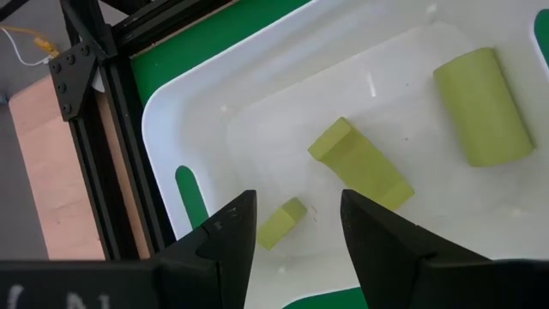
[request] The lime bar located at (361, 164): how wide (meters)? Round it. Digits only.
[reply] 0.03
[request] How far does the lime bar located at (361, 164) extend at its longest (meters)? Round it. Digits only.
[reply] 0.06
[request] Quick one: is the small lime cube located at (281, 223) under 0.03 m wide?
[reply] yes
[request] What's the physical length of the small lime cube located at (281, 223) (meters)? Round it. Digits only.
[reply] 0.04
